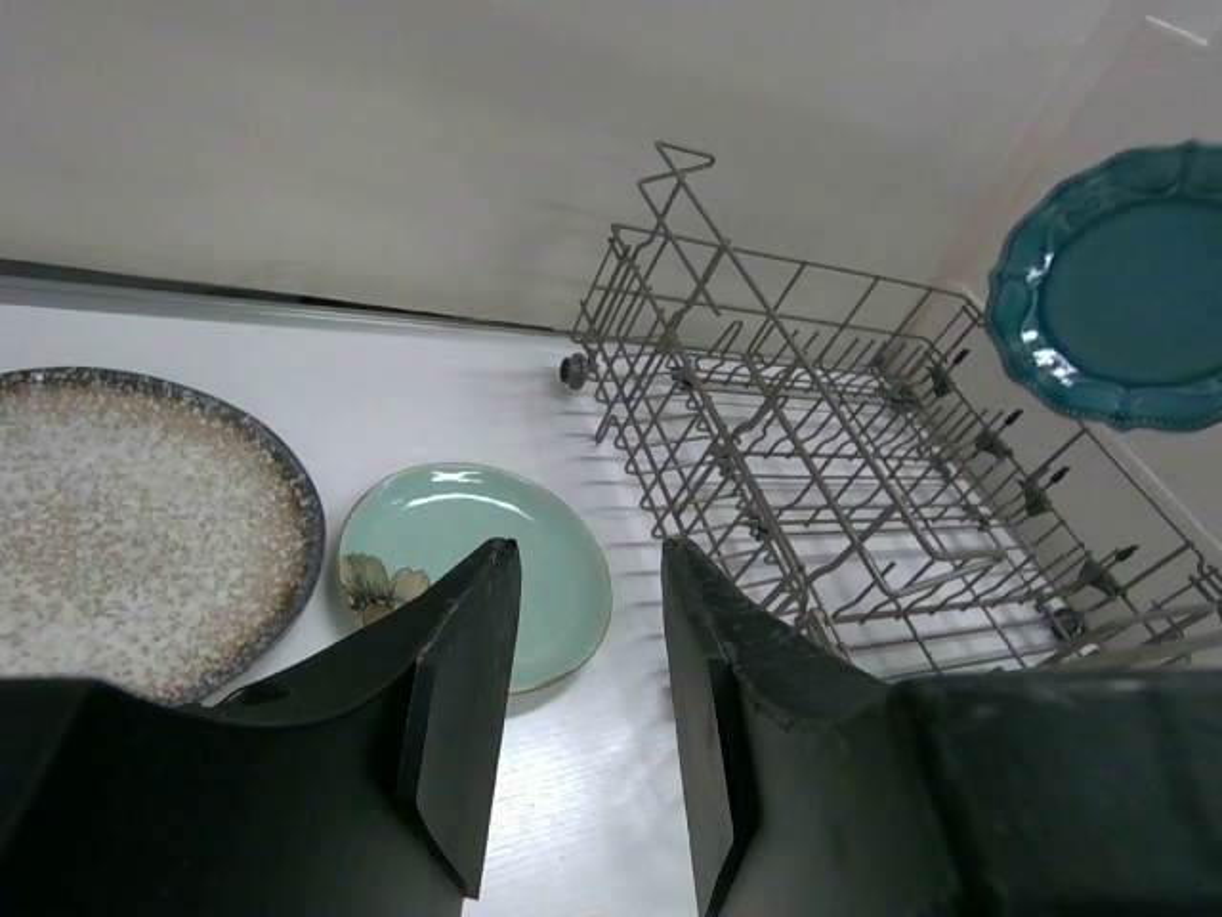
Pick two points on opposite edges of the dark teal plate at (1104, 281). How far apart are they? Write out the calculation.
True size ≈ 18.0 cm
Opposite edges: (1103, 163), (1103, 421)
Size in pixels = 421 − 163 = 258 px
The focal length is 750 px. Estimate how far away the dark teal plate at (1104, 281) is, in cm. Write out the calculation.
Depth = focal length × true size / size in pixels = 750 × 18.0 / 258 = 52.3 cm
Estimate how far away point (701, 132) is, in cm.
70.9
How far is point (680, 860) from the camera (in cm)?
46.2
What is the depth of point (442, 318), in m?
0.758
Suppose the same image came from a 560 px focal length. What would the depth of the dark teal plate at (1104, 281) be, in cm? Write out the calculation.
Depth = focal length × true size / size in pixels = 560 × 18.0 / 258 = 39.1 cm
